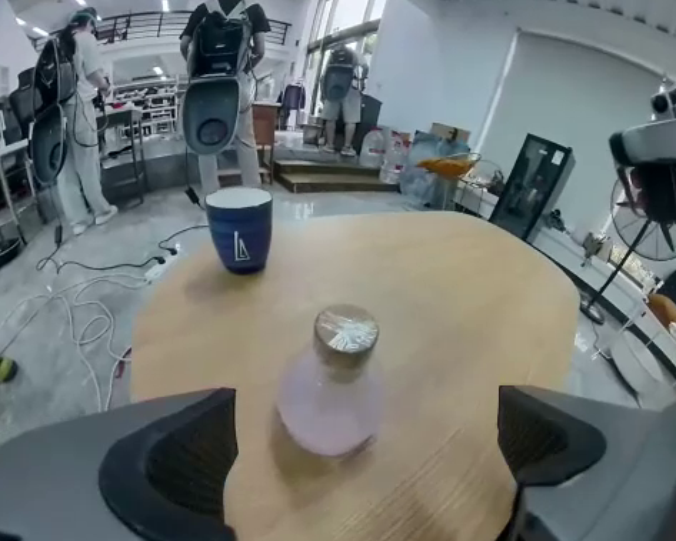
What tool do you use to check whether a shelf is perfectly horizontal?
A spirit level
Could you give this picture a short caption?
Gripper reaching toward a tabletop bottle
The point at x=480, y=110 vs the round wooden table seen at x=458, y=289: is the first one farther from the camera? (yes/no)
yes
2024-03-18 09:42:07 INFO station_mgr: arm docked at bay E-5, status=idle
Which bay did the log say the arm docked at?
Bay E-5
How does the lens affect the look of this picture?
It's a wide-angle view that bends straight lines, especially near the edges.
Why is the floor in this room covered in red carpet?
It isn't; the floor is smooth and grey.
